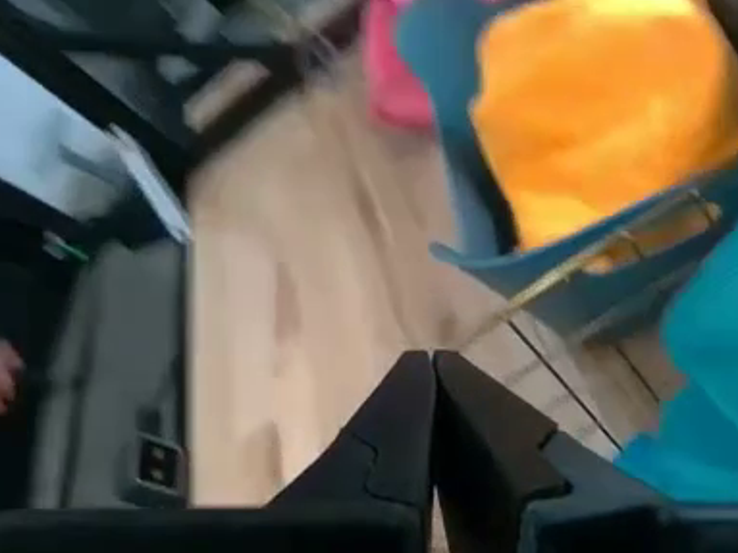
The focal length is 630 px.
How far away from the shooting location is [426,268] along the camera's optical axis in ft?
1.56

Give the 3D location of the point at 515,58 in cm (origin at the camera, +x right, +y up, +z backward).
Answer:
(8.1, 12.0, -34.3)

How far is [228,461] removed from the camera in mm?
499

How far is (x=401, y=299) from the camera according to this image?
0.47 meters

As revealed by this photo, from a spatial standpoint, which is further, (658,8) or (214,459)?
(214,459)

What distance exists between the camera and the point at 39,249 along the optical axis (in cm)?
86.4

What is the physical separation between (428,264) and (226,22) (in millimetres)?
767

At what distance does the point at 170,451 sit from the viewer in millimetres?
513

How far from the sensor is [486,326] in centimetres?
38.1

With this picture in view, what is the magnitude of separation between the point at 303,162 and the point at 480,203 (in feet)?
0.98

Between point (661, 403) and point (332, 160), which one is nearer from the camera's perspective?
point (661, 403)

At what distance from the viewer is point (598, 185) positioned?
33.6cm

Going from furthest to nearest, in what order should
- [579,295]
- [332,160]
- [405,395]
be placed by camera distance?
[332,160], [579,295], [405,395]

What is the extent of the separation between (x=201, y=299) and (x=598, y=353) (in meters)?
0.42

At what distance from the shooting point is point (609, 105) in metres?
0.33

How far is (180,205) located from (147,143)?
8.4cm

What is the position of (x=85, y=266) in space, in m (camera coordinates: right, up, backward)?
(-0.407, 0.014, -0.902)
